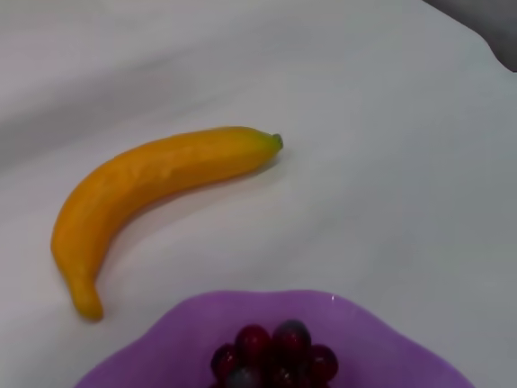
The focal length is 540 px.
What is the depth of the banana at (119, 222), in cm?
38.5
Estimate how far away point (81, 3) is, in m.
0.58
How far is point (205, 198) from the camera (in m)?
0.40
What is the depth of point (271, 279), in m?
0.36
